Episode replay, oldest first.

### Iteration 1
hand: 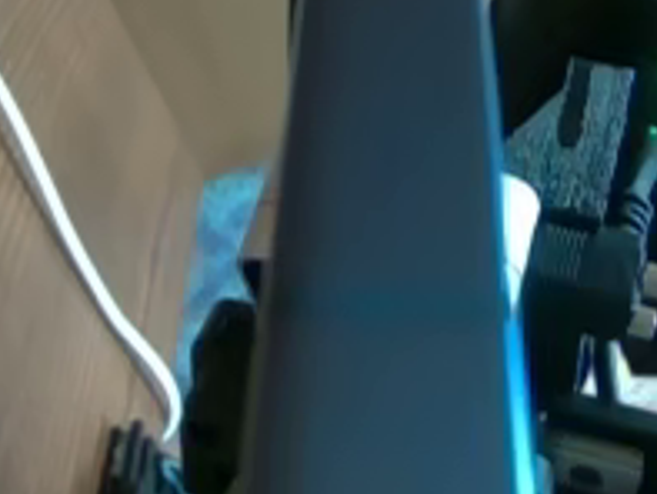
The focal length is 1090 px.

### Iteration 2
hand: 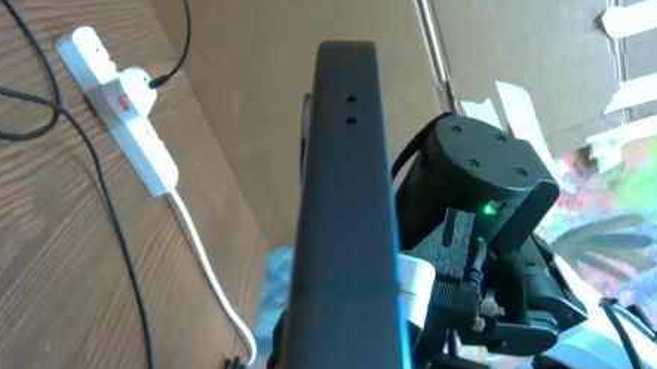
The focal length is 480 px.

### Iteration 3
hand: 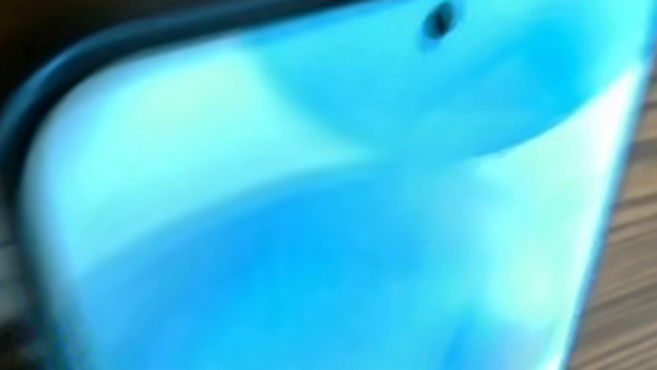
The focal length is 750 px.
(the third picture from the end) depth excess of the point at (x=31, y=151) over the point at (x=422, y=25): 553mm
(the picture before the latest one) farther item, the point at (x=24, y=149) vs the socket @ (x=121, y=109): the socket @ (x=121, y=109)
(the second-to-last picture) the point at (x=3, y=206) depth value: 353mm
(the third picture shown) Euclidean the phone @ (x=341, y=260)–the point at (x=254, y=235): 11mm
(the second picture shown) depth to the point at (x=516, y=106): 907mm
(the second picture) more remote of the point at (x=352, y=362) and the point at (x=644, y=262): the point at (x=644, y=262)
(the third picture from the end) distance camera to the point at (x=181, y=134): 997mm
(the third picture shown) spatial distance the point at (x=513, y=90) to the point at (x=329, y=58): 23mm
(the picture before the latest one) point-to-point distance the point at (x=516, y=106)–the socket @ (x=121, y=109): 693mm
